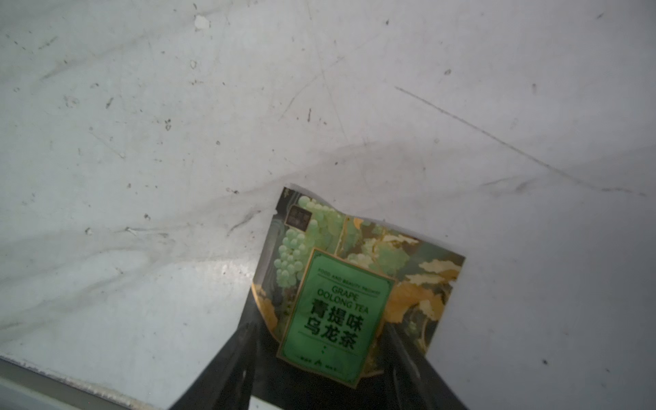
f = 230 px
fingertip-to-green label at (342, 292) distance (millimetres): 20
